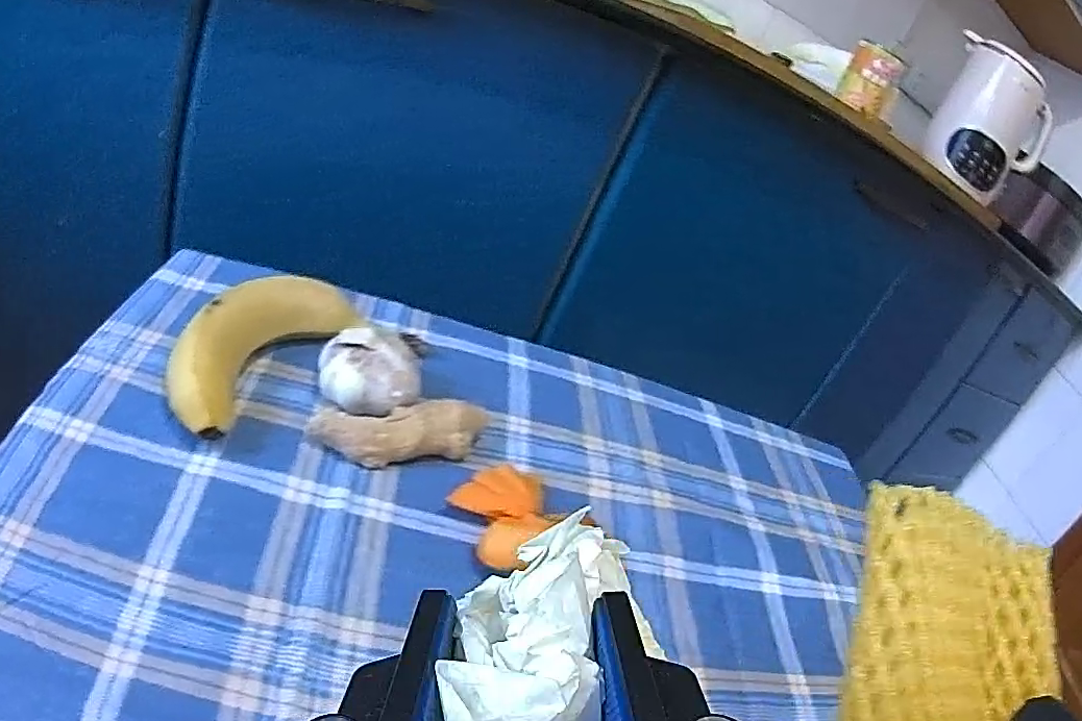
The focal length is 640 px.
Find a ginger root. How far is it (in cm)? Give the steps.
Pixel: (437, 424)
Endpoints: (312, 439), (482, 430)
Size in the image = √((482 - 312)² + (439 - 430)²) = 170 px
Actual size ≈ 8.8 cm
Distance = focal length × actual size / size in the image = 640 × 8.8 / 170 = 33.1 cm
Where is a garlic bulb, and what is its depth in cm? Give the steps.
Pixel: (367, 368)
Endpoints: (319, 371), (420, 371)
Size in the image = 420 - 319 = 101 px
Actual size ≈ 5.3 cm
Distance = focal length × actual size / size in the image = 640 × 5.3 / 101 = 33.6 cm
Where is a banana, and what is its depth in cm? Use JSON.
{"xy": [263, 312], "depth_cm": 32.7}
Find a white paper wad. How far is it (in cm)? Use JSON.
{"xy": [523, 678], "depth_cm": 10.2}
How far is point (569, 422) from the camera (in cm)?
39.6
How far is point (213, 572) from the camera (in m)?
0.235
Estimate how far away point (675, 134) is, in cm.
55.0
